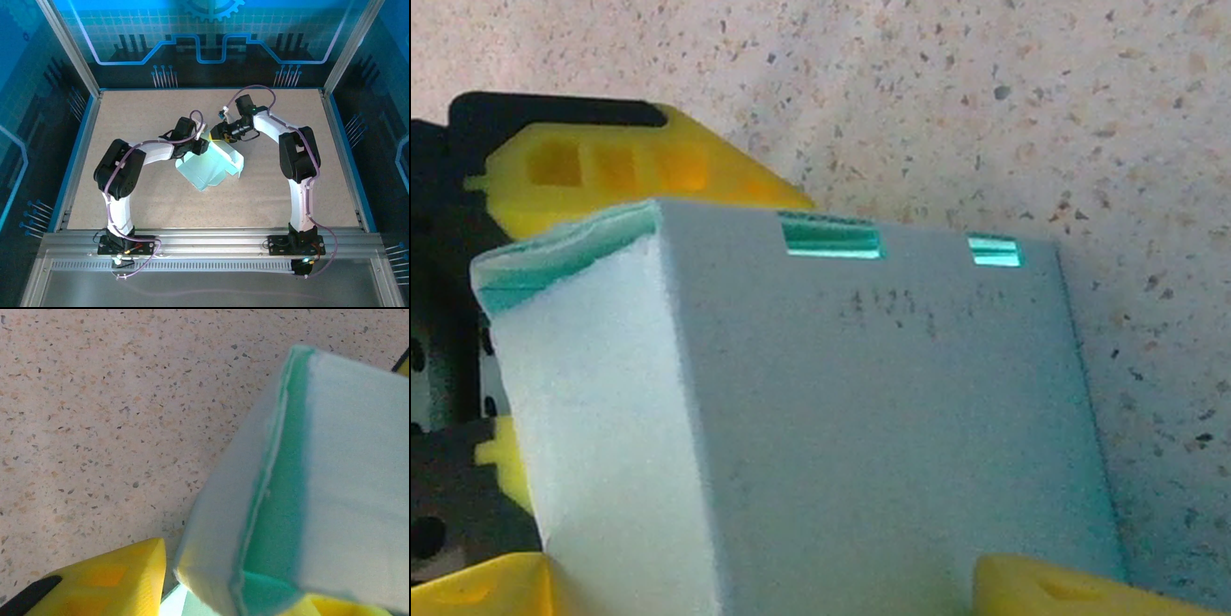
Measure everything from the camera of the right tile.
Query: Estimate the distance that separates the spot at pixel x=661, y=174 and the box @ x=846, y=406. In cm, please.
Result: approximately 6.9 cm
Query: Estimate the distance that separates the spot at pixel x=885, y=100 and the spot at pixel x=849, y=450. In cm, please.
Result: approximately 11.3 cm
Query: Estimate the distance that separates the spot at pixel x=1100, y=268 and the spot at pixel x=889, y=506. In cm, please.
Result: approximately 7.7 cm
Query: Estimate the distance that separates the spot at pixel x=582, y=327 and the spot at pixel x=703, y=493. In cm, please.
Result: approximately 2.4 cm
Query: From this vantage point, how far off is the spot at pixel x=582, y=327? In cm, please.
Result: approximately 8.0 cm
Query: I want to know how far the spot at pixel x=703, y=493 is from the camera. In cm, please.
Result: approximately 7.0 cm
